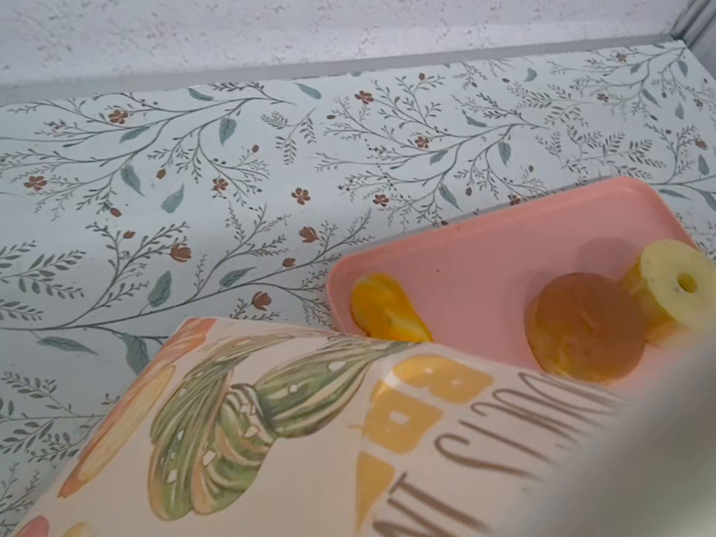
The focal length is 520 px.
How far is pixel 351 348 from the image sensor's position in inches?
5.91

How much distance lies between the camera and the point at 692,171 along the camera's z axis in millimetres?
616

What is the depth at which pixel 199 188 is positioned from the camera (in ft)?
1.497

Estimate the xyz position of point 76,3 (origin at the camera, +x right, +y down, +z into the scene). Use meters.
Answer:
(-0.241, -0.208, 0.472)

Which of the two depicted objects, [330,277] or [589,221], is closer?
[330,277]

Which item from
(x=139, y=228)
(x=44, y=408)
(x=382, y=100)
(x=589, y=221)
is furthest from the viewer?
(x=382, y=100)

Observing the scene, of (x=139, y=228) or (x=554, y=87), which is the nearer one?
(x=139, y=228)

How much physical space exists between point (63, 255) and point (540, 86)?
1.739 feet

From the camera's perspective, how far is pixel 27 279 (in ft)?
1.250

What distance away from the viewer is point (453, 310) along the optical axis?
44.0 centimetres

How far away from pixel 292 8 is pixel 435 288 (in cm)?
30.8

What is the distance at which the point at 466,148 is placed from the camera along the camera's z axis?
55.3 cm

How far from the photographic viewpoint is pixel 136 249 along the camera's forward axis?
1.355 ft

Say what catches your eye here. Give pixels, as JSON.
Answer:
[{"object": "pale yellow ring", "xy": [680, 283]}]

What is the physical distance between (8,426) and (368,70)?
1.490ft

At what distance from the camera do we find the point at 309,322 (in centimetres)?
41.0

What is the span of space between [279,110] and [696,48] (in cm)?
65.2

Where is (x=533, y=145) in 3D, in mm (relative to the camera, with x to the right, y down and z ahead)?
(187, -120, 579)
